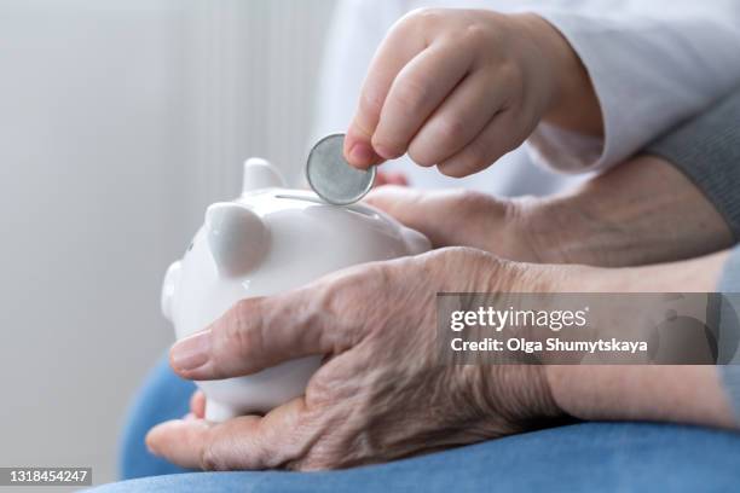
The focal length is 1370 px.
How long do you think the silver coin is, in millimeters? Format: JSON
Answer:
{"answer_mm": 27}
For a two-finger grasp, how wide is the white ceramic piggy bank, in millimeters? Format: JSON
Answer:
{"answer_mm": 83}
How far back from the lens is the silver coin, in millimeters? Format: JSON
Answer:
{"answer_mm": 544}
